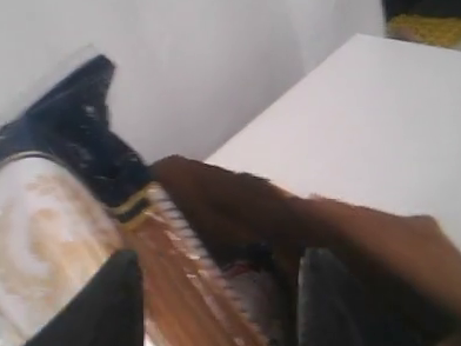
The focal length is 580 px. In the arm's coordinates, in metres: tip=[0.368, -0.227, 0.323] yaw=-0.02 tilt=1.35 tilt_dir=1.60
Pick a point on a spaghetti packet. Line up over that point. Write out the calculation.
Spaghetti packet: at (192, 317)
Going straight down, the gripper lands: below the image
Error right in the image ≈ -0.018 m
Error up in the image ≈ 0.036 m
Image right, in the arm's axes = (cos(yaw), sin(yaw)) = (cos(-0.02), sin(-0.02)) = (1.000, -0.020)
Image up, in the arm's axes = (-sin(yaw), cos(yaw)) = (0.020, 1.000)
Move = error right × image right + error up × image up = -0.018 × (1.000, -0.020) + 0.036 × (0.020, 1.000) = (-0.017, 0.036) m
Goal = tip + move = (0.368, -0.227) + (-0.017, 0.036) = (0.351, -0.191) m
Distance to move = √((-0.017)² + 0.036²) = 0.040 m
Lined up already (within 0.02 m)? 0.040 ≥ 0.02, so no
